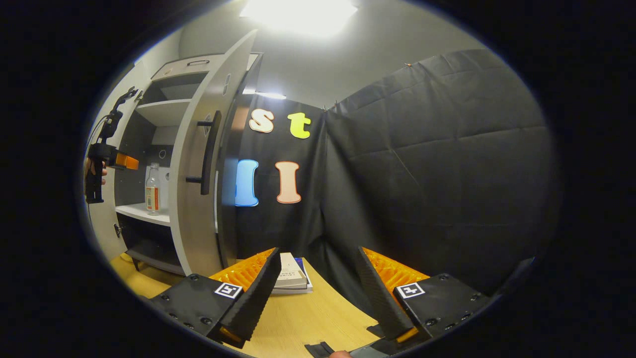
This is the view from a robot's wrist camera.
What's the z-distance of the spot at pixel 437,183 from the camera? Tell me briefly.
Around 20.5 inches.
What is the distance between the spot at pixel 437,183 and the spot at pixel 370,99, measured point to point? Tell me briefly.
approx 28.2 inches
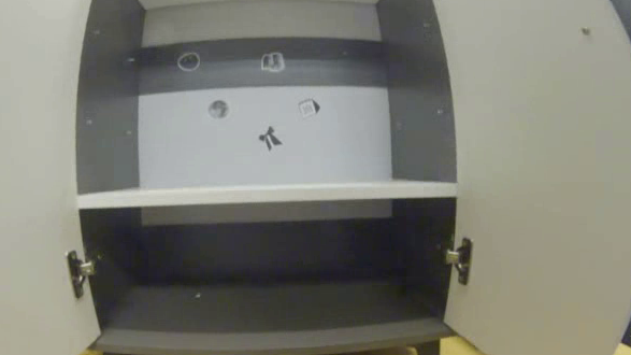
What's the z-distance of the spot at pixel 422,12 from the camera? Tell me briefly.
Around 18.9 inches.
What is the distance between the spot at pixel 422,12 and the spot at pixel 161,278, measured point to point? Tell me briefly.
approx 27.9 inches
